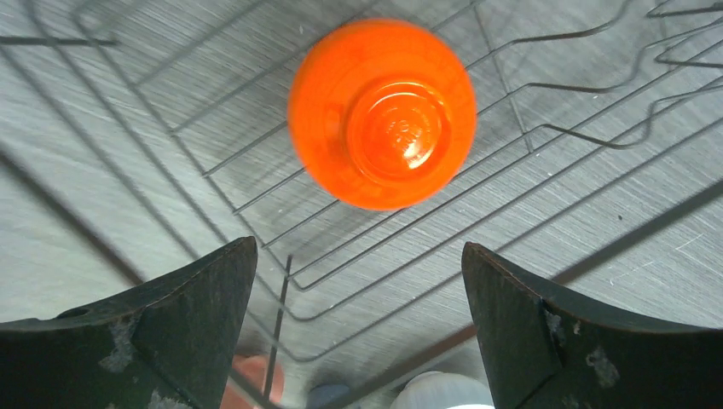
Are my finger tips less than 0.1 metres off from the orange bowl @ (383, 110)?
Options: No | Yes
Yes

